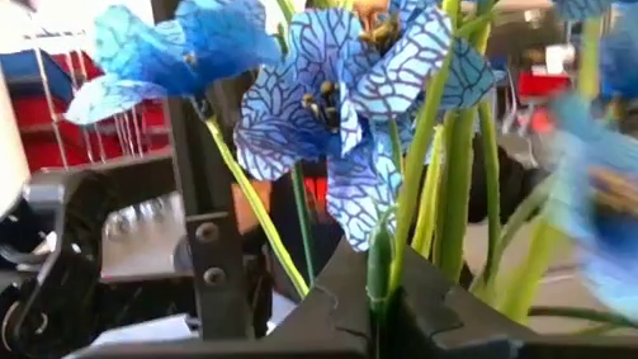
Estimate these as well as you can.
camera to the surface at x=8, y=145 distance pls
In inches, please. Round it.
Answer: Approximately 85 inches.
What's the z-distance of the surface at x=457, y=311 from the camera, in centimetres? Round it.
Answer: Approximately 6 centimetres.
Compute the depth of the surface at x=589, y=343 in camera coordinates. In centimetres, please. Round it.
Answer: Approximately 3 centimetres.
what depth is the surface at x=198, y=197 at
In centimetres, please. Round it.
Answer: Approximately 19 centimetres.
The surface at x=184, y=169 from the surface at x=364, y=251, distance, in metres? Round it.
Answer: Approximately 0.12 metres.
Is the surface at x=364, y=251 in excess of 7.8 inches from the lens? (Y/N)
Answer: N.
